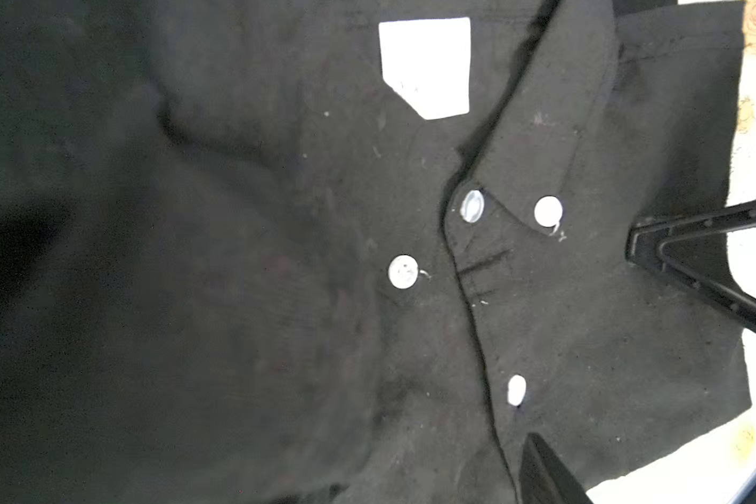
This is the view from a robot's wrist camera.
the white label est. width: 3 cm
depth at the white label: 13 cm
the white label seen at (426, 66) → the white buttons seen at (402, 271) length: 7 cm
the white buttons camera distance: 13 cm
